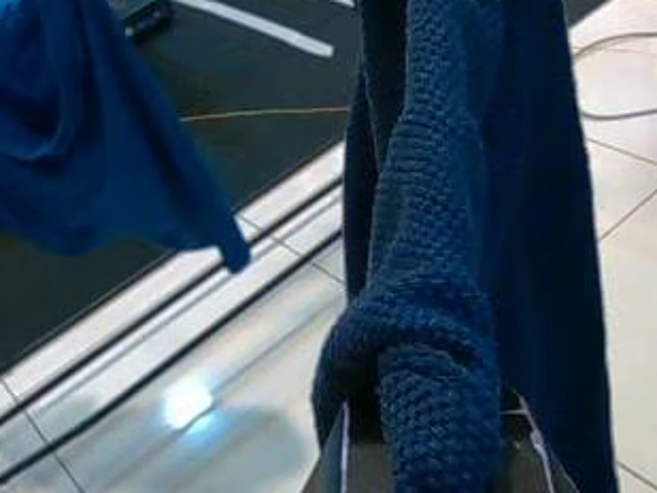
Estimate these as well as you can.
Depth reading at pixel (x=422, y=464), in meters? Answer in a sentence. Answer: I'd say 0.072 m.
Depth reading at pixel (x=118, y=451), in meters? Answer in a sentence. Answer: I'd say 1.329 m.
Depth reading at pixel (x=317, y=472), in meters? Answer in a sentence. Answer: I'd say 0.078 m.
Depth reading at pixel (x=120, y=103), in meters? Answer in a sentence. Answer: I'd say 1.073 m.
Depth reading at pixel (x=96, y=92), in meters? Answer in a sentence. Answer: I'd say 1.056 m.
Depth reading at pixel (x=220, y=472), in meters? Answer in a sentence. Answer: I'd say 1.255 m.
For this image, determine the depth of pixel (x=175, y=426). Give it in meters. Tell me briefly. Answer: Somewhere near 1.349 m.
